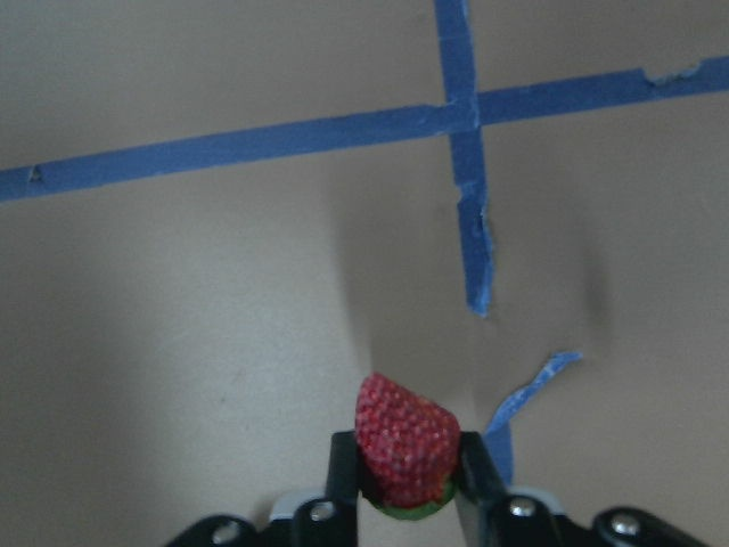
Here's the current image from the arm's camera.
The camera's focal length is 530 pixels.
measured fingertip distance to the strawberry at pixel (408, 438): 2.9 centimetres
